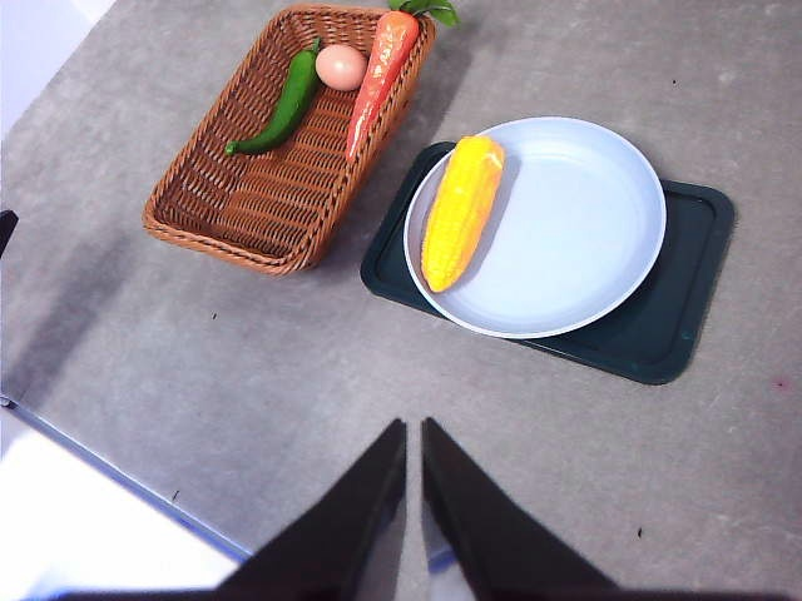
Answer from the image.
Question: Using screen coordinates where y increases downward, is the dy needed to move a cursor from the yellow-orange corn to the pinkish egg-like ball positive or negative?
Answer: negative

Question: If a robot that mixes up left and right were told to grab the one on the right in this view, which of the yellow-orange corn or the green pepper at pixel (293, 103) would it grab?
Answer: the green pepper

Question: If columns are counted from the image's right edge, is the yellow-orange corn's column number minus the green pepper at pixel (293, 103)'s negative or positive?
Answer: negative

